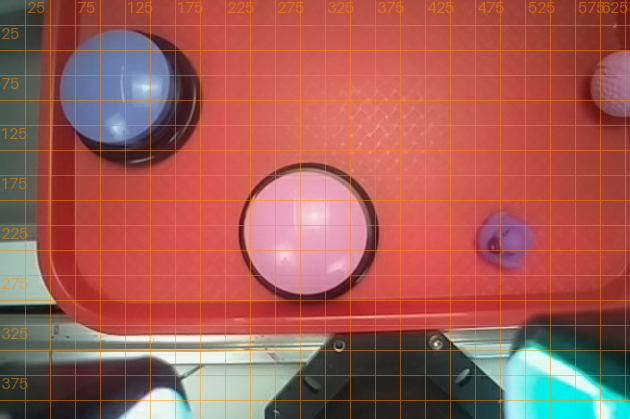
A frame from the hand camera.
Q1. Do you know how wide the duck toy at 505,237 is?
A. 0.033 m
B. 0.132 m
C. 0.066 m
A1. A

